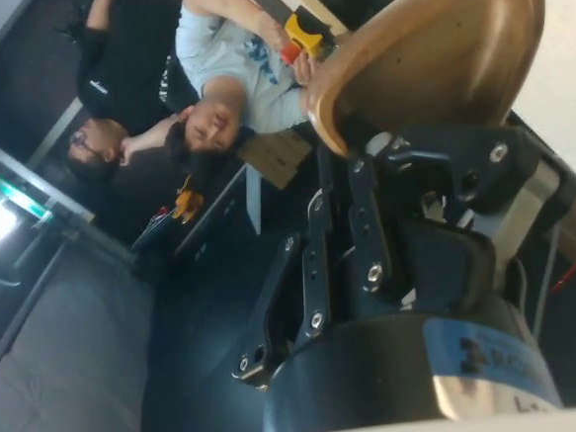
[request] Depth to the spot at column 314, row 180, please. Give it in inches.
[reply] 116.1in
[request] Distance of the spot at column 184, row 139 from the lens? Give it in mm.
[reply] 1746mm
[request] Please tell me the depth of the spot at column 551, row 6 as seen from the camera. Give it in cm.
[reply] 44.3cm
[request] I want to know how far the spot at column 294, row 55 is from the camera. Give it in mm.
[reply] 1183mm
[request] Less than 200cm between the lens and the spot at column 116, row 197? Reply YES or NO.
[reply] NO
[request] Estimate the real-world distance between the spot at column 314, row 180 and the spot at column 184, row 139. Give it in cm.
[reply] 128.0cm
